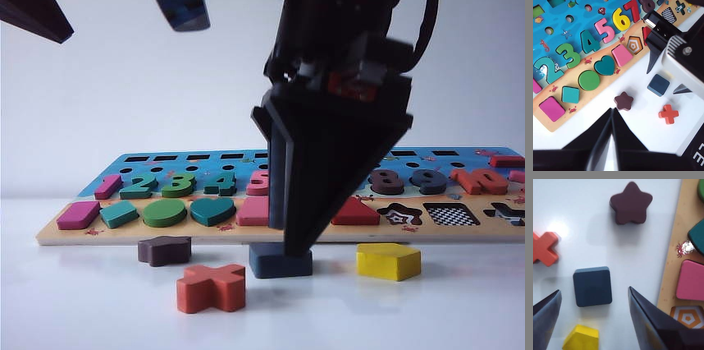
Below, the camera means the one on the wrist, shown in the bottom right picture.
To grasp the cube seen at (592, 286), the gripper must open about 1.2 in.
